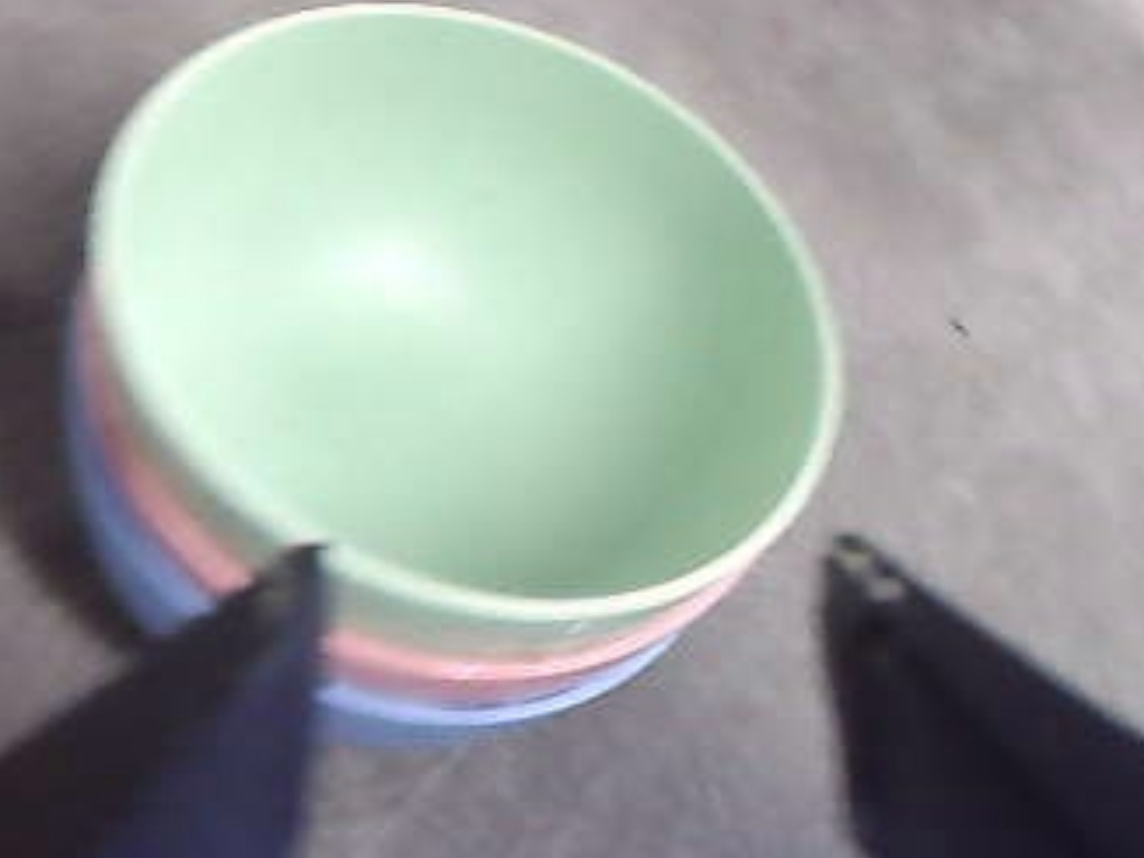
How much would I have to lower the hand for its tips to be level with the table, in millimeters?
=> roughly 236 millimeters
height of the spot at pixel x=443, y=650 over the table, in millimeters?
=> roughly 103 millimeters
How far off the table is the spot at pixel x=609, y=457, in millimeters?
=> roughly 55 millimeters
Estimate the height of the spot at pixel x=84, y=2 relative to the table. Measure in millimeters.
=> roughly 0 millimeters
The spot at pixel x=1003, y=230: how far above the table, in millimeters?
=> roughly 0 millimeters
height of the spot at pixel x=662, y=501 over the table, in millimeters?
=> roughly 70 millimeters
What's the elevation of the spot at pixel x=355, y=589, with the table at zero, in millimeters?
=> roughly 114 millimeters
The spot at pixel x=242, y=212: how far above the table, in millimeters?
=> roughly 64 millimeters
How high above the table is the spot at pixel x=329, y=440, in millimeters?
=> roughly 21 millimeters
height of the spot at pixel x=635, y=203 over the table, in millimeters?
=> roughly 91 millimeters
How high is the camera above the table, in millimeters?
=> roughly 347 millimeters
